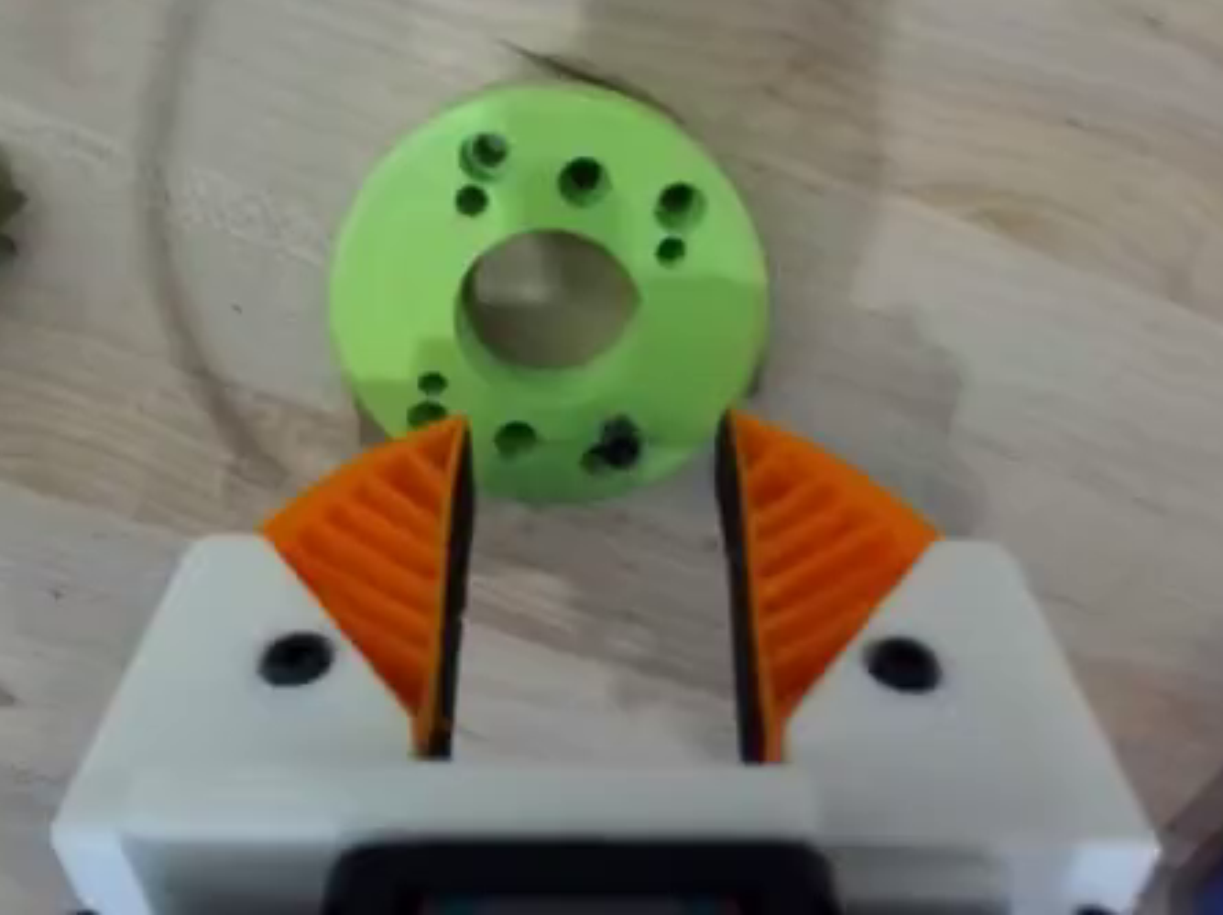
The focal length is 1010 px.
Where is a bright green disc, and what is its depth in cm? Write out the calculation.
Location: (551, 157)
Endpoints: (369, 182), (737, 396)
Size in pixels = sqrt((737 - 369)^2 + (396 - 182)^2) = 426 px
True size ≈ 8.6 cm
Distance = focal length * true size / size in pixels = 1010 * 8.6 / 426 = 20.4 cm
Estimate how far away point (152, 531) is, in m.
0.247
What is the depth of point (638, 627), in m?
0.258
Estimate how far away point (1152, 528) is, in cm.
24.5
